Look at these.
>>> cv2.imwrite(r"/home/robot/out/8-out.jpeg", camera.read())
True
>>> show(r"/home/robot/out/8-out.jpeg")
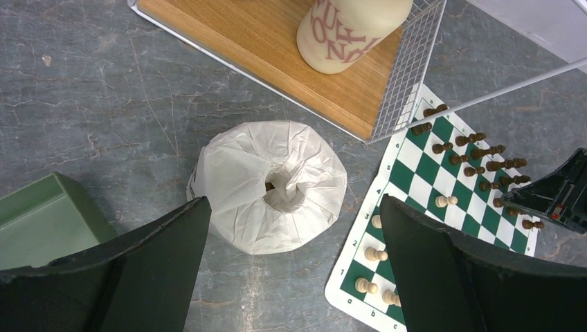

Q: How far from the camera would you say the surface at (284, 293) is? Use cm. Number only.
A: 31.6
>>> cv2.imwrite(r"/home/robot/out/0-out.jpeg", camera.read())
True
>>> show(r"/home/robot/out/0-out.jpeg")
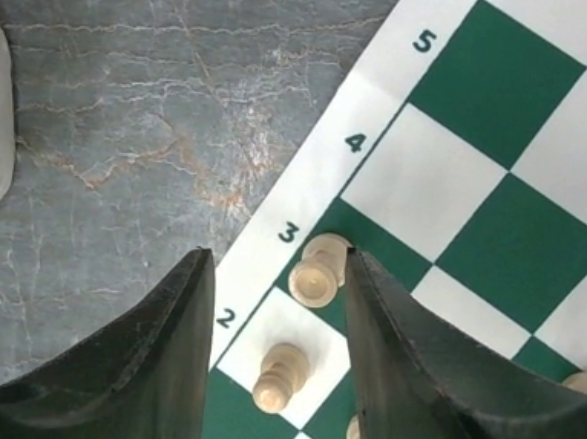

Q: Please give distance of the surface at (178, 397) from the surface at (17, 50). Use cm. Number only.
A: 17.7
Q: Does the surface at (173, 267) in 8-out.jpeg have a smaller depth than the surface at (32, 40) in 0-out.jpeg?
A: Yes
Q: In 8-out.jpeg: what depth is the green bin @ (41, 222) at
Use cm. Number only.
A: 24.1
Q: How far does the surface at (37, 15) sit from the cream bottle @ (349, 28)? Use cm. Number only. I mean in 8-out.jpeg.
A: 28.0
